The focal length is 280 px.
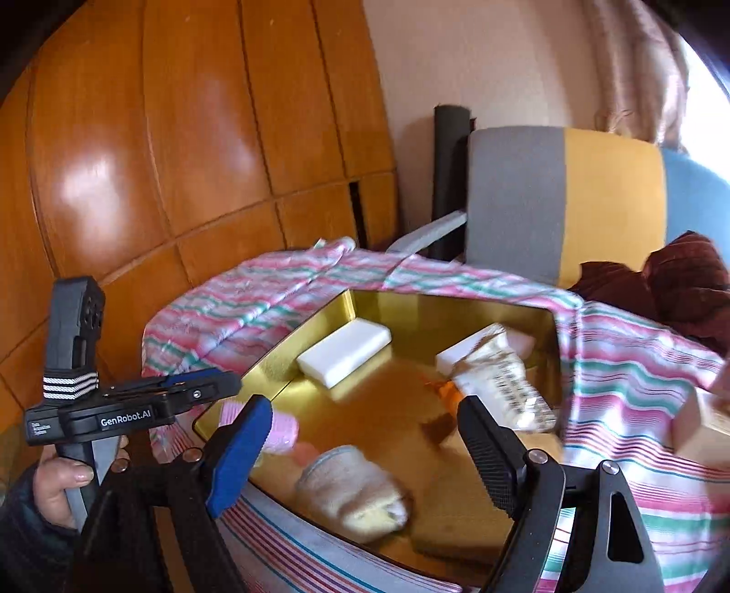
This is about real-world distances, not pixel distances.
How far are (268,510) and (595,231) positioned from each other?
101.2cm

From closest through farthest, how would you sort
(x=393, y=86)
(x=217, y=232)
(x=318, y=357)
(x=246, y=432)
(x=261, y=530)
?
(x=246, y=432) → (x=261, y=530) → (x=318, y=357) → (x=217, y=232) → (x=393, y=86)

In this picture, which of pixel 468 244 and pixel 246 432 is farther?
pixel 468 244

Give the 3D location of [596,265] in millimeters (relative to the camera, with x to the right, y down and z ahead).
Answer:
(523, -125, 464)

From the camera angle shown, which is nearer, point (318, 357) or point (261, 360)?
point (261, 360)

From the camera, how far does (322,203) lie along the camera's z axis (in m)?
1.057

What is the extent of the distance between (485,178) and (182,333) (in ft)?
3.355

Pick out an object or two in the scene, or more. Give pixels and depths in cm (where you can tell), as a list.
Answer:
- rolled beige sock [352,493]: 14.6 cm
- crinkled snack packet [497,383]: 16.9 cm
- tan sponge [460,514]

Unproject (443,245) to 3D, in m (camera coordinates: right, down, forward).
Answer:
(0.322, -0.305, 1.086)

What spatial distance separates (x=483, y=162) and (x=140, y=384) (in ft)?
3.599

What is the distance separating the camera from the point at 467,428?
96mm

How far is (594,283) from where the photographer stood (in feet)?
1.453

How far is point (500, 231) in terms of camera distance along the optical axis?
0.869 m

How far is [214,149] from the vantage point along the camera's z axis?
66.7cm

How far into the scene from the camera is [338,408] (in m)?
0.269

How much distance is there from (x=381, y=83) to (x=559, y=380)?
1573mm

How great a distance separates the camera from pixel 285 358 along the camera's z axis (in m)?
0.307

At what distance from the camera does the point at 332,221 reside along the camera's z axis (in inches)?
44.02
